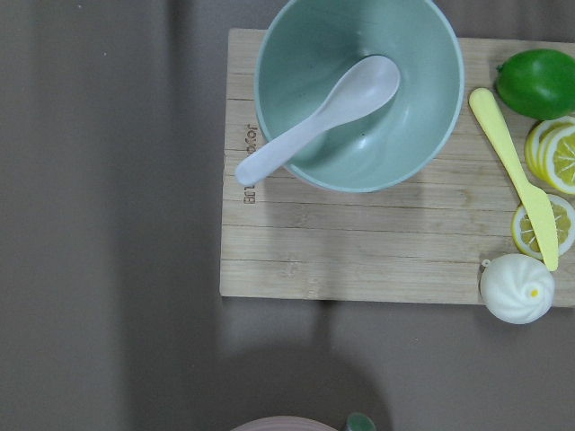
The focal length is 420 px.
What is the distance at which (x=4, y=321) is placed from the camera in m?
0.38

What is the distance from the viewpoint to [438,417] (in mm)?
386

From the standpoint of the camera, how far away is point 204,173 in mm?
381

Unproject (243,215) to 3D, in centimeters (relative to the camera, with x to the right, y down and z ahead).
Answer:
(-4.1, 0.2, 37.2)

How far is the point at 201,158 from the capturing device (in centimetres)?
38.1

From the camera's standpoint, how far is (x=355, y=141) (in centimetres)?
31.9

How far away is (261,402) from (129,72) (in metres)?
0.33

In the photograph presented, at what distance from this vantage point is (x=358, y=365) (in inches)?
15.16

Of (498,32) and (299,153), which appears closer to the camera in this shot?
(299,153)

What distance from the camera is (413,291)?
1.234 feet

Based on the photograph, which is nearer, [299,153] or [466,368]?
[299,153]

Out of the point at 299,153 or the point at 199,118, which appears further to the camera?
the point at 199,118

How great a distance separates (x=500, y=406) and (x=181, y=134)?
390 millimetres

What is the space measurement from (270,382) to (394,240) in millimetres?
174

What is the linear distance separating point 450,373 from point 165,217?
0.987 ft

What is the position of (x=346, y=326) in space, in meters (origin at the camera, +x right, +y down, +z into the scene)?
(0.053, 0.104, 0.384)

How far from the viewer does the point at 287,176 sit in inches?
14.65

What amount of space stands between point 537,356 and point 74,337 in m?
0.43

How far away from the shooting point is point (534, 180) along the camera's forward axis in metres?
0.37

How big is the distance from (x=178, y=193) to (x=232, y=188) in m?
0.05

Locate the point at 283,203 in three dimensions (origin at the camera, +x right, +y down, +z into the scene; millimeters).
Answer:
(-5, -10, 373)
